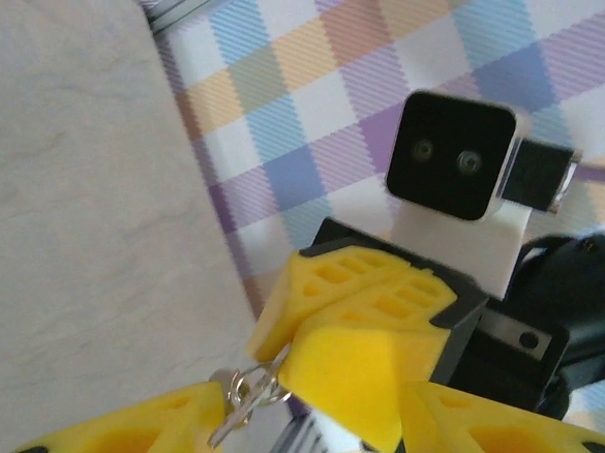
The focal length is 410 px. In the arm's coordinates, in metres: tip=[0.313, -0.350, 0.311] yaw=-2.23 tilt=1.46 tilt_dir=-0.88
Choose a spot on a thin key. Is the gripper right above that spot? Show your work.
Thin key: pixel (217, 436)
Spot straight below the gripper: (313, 403)
Gap right in the image ≈ -0.010 m
Gap up in the image ≈ -0.008 m
Image right, in the arm's axes = (cos(yaw), sin(yaw)) = (cos(-2.23), sin(-2.23)) = (-0.612, -0.790)
Image up, in the arm's axes = (-sin(yaw), cos(yaw)) = (0.790, -0.612)
Move = gap right × image right + gap up × image up = -0.010 × (-0.612, -0.790) + (-0.008) × (0.790, -0.612) = (0.000, 0.013) m
Target = tip + move = (0.313, -0.350) + (0.000, 0.013) = (0.313, -0.337) m
Distance to move = √(0.000² + 0.013²) = 0.013 m
Lined up (within 0.02 m)? 0.013 < 0.02, so yes
